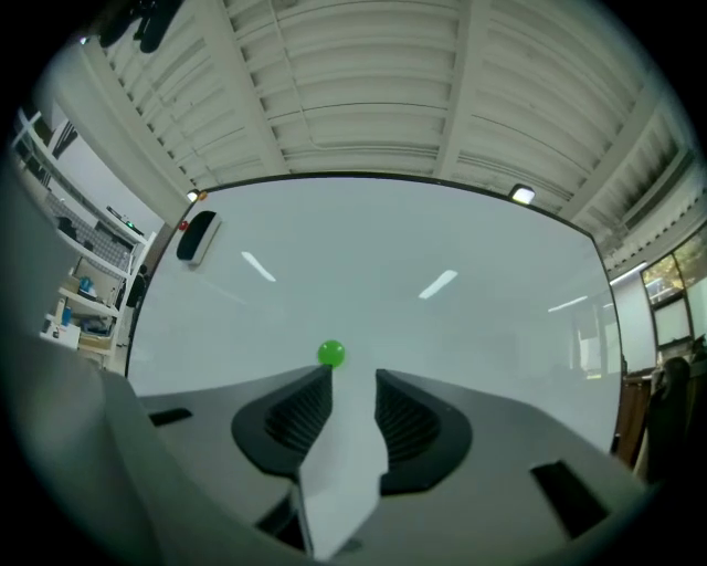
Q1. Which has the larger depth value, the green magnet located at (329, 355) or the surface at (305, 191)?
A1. It would be the surface at (305, 191).

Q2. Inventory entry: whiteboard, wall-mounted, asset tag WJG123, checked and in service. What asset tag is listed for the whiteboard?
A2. The whiteboard's asset tag is WJG123.

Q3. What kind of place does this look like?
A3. It looks like a workshop or lab-style room with a white beamed ceiling, shelves on the left and windows on the right.

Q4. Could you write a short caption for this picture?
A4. A gripper with two black fingers reaches toward a whiteboard in a room with a white beamed ceiling.

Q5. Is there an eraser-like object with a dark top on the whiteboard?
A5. Yes, a dark-topped object that looks like an eraser is near the board's upper left corner.

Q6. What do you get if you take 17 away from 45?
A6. Taking 17 away from 45 leaves 28.

